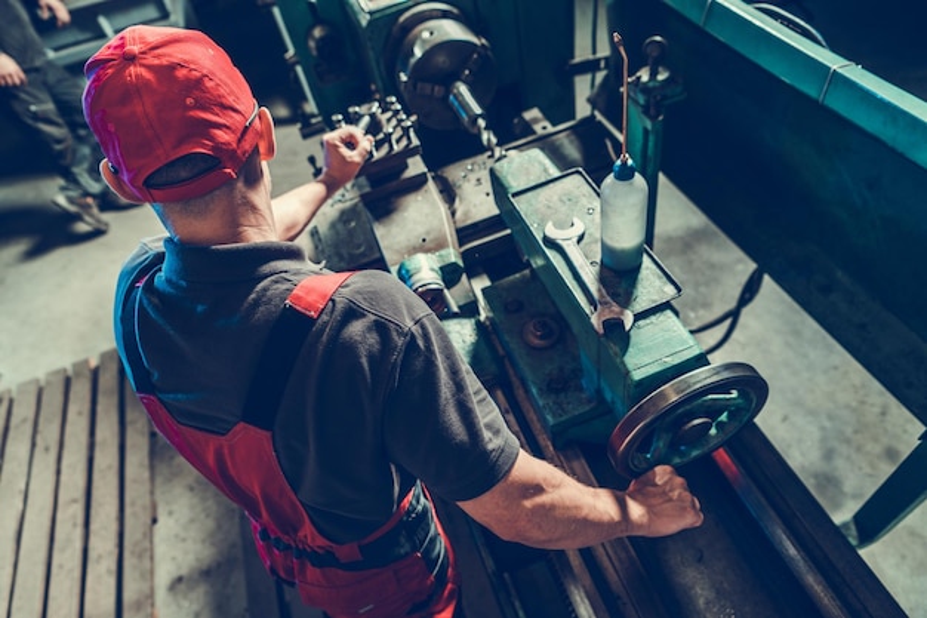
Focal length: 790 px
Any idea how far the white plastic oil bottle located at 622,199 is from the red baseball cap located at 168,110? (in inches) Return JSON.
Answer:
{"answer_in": 22.3}
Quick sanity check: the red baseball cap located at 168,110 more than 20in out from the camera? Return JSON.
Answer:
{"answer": true}
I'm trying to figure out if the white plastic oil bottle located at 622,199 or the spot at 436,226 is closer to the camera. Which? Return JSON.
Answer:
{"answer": "white plastic oil bottle located at 622,199"}
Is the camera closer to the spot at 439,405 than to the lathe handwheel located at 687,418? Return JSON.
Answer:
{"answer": true}
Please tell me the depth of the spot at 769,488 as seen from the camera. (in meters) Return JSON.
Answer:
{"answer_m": 1.198}
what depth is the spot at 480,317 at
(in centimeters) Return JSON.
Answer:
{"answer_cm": 143.0}
